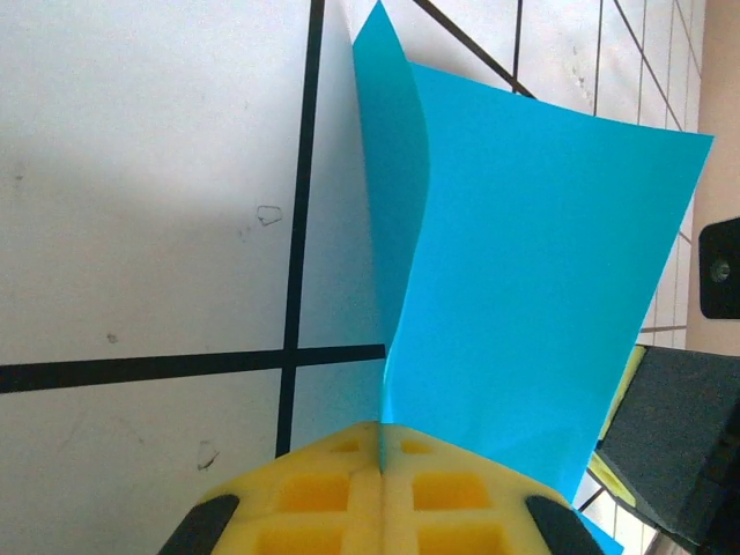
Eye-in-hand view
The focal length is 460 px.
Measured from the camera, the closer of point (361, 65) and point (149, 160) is point (149, 160).
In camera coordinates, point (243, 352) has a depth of 9 centimeters.
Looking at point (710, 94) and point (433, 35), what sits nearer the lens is point (433, 35).
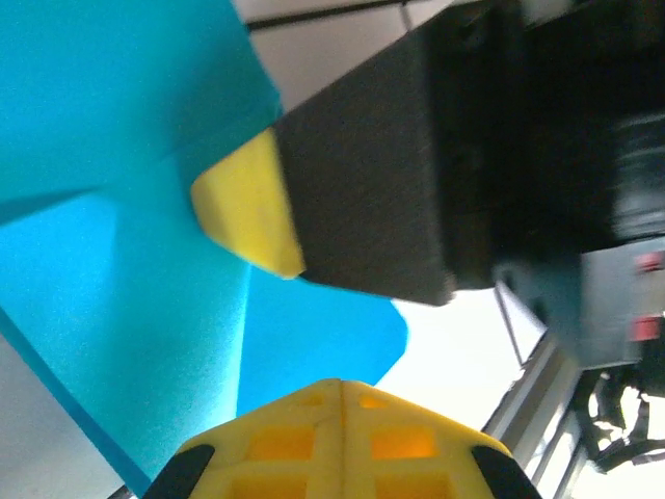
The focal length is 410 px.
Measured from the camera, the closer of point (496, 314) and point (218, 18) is point (218, 18).
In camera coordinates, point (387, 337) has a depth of 16 centimeters.
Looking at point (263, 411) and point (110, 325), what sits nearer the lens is point (263, 411).
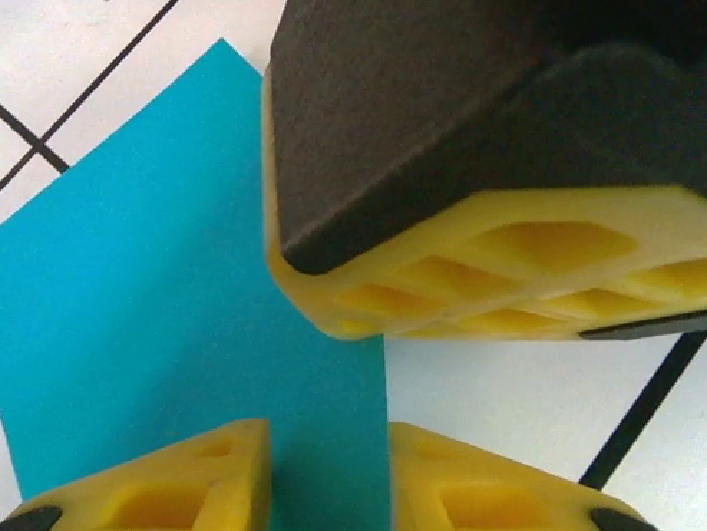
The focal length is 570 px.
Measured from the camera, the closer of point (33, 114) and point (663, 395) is point (663, 395).
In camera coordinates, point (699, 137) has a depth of 3 centimeters.
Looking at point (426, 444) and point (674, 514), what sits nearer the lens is point (426, 444).
